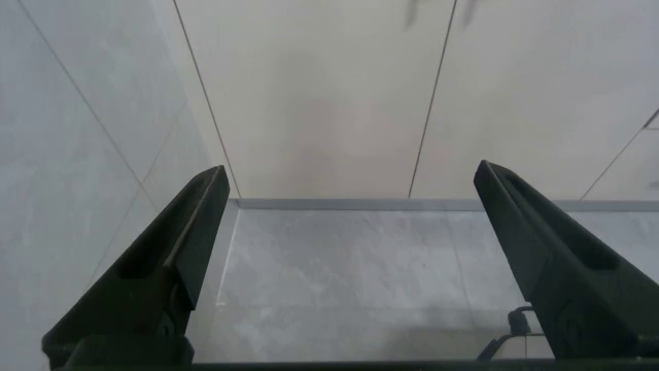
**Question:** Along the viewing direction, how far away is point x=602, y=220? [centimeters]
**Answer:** 84.7

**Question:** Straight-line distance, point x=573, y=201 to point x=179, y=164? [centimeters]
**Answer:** 83.4

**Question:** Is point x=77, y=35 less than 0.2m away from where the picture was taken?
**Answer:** Nope

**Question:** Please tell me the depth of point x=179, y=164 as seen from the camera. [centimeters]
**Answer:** 54.9

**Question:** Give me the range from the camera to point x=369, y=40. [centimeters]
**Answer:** 48.4

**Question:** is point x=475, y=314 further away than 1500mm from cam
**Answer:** Nope

